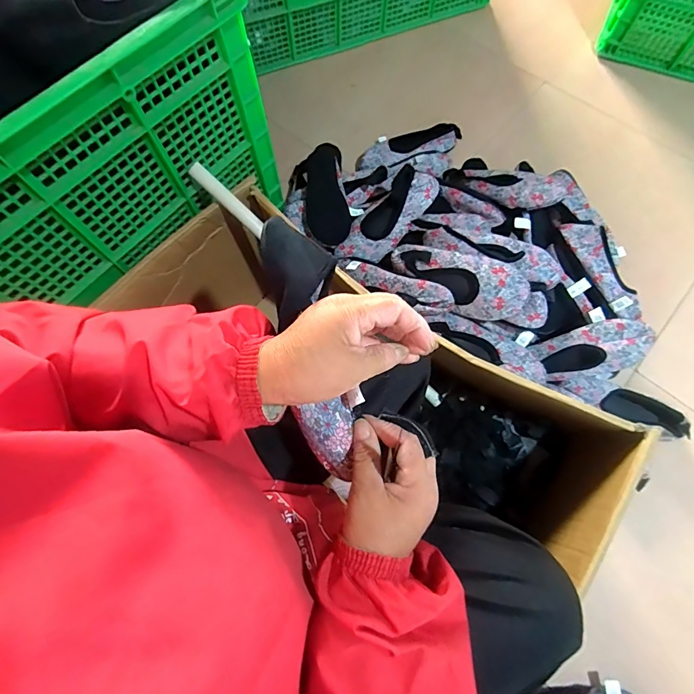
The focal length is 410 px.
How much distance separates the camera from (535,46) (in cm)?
122.4

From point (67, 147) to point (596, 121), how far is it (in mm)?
1228

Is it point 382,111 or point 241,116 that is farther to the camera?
point 382,111

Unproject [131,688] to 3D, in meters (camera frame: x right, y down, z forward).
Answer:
(-0.087, 0.138, 0.165)

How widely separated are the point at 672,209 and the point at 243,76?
1.063m

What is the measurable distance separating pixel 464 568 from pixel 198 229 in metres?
0.625

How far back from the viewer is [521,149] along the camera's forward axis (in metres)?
1.059

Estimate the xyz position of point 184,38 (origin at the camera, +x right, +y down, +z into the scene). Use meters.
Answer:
(-0.203, -0.387, 0.510)

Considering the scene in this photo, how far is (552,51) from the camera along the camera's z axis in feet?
3.983

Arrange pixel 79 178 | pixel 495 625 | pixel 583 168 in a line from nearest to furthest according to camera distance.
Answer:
pixel 495 625 < pixel 79 178 < pixel 583 168

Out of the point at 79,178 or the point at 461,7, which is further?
the point at 461,7

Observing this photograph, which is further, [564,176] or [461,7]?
[461,7]

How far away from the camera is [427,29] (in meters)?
1.246

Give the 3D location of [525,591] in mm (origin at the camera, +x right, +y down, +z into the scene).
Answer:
(186, 255, 424)

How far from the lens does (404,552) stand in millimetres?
301

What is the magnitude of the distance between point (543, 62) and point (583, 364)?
3.268 ft

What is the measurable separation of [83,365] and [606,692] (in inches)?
36.52

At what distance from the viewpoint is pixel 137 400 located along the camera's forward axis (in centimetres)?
30.7

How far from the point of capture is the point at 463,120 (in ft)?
3.509

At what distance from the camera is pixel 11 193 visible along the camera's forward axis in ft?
1.557

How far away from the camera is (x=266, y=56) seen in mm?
1130

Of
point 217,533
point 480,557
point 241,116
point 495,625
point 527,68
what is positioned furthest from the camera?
point 527,68

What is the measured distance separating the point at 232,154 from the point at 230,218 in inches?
4.50
